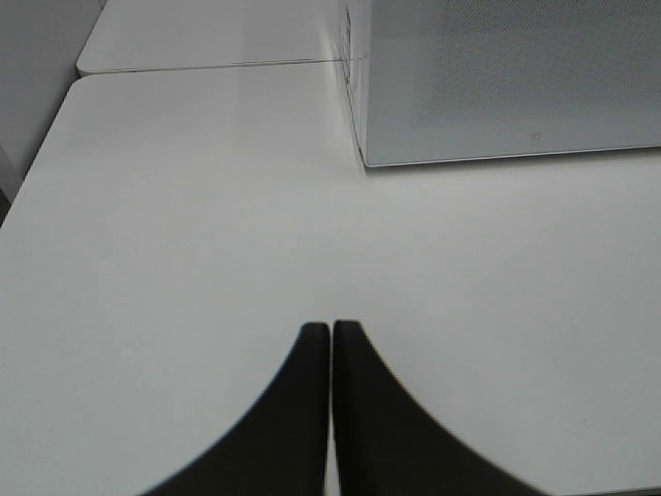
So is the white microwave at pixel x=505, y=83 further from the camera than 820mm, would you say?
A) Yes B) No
B)

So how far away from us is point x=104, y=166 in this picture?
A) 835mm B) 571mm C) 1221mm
B)

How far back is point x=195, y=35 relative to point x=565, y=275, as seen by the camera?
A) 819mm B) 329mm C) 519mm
B)

